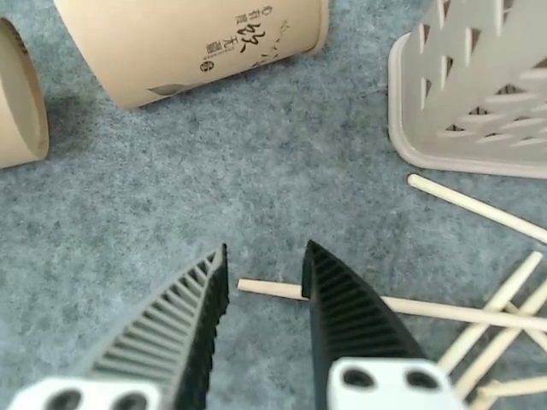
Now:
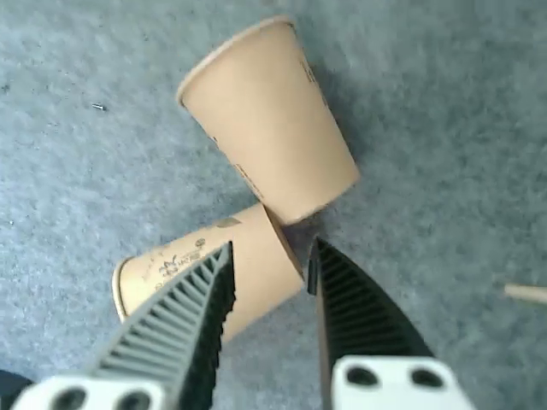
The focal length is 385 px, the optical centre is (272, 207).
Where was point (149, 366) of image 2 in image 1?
on the gripper
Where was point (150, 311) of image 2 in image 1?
on the gripper
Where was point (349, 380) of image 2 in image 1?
on the gripper
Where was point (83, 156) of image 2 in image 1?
out of view
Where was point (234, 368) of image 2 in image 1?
out of view
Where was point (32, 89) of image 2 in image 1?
out of view
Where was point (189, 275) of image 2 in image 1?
on the gripper
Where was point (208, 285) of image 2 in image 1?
on the gripper
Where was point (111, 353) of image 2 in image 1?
on the gripper
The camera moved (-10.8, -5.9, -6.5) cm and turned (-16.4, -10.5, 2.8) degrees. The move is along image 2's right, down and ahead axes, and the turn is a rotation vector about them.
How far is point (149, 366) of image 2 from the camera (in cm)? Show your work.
Match in image 1: it moves with the camera, so can't triangulate
Depth by eye ≈ 8.2 cm
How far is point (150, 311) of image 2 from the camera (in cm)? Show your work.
Match in image 1: it moves with the camera, so can't triangulate
Depth by eye ≈ 9.7 cm
